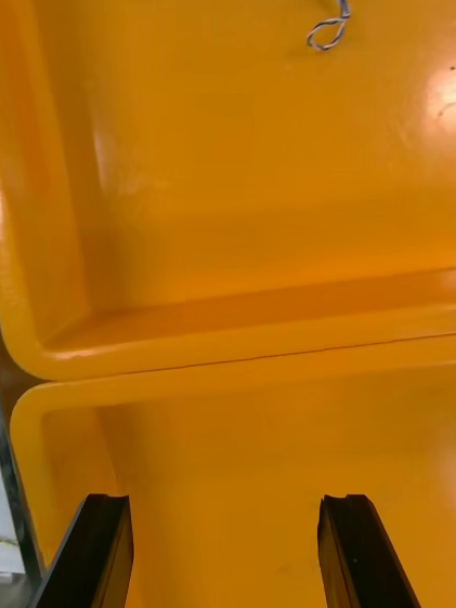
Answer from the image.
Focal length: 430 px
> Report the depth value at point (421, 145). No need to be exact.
0.24 m.
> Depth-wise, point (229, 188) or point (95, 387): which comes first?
Point (95, 387).
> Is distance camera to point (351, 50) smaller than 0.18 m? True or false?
False.
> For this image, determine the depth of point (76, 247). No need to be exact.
0.26 m.
